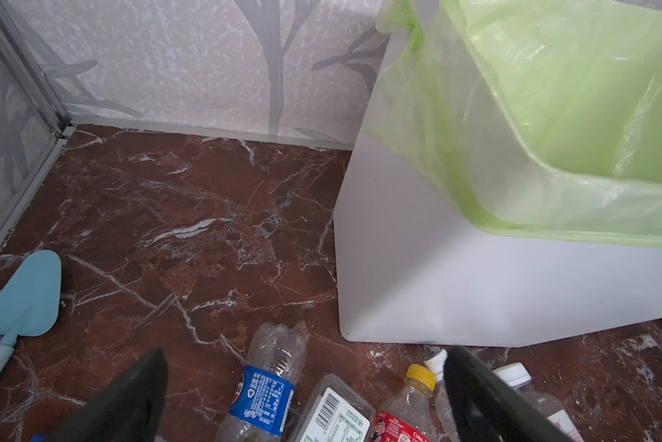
After going 9 centimeters forward, am I still short of the light-blue spatula near (22, 297)? yes
What direction, left or right, puts the gripper in line with the light-blue spatula near (22, 297)? left
